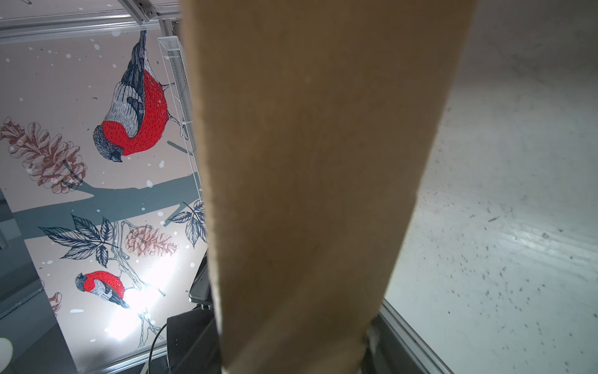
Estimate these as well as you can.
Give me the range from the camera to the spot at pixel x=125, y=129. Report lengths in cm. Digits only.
68.4
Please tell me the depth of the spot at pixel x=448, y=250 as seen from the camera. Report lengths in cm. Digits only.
22.7
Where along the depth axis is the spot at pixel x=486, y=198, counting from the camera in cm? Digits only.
17.8
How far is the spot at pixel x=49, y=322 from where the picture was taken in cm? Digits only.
73.3
